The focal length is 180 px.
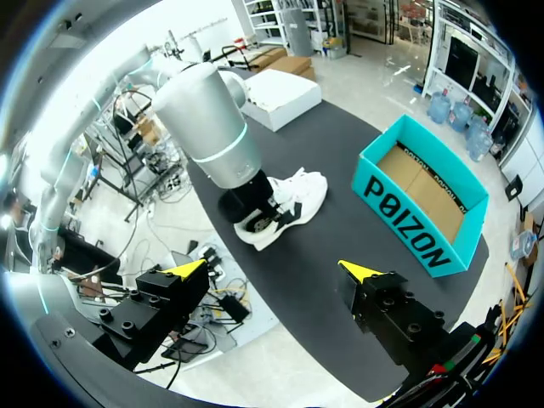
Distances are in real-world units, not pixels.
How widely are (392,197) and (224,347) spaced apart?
43.65 inches

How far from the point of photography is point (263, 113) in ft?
2.154

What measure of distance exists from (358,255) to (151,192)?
222.6 centimetres

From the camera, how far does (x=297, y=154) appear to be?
0.623 m

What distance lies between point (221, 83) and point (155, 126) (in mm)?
3143

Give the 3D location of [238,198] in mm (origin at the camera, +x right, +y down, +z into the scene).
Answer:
(-67, -4, 342)

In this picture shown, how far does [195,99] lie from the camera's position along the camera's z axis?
16.6 cm

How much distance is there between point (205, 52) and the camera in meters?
1.915

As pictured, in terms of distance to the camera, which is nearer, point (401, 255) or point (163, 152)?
point (401, 255)

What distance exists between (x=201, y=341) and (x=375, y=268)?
990 millimetres

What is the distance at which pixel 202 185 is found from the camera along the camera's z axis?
2.173 ft

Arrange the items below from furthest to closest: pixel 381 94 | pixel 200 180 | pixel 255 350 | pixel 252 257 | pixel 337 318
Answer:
pixel 381 94 > pixel 255 350 > pixel 200 180 > pixel 252 257 > pixel 337 318

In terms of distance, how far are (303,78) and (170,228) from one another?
166.8 centimetres

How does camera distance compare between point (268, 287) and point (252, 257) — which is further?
point (252, 257)

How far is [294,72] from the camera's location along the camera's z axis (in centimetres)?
173.9

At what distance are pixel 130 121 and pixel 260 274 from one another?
447.6cm

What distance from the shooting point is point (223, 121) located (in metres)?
0.205

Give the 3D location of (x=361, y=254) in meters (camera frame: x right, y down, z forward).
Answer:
(0.240, 0.147, 0.433)

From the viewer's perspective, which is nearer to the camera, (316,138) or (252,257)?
(252,257)

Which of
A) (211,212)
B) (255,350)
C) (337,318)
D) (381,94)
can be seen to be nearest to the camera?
(337,318)

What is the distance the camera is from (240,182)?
0.920 ft

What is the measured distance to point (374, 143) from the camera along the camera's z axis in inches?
15.69

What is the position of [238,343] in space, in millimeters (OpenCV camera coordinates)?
(-232, 957, 905)
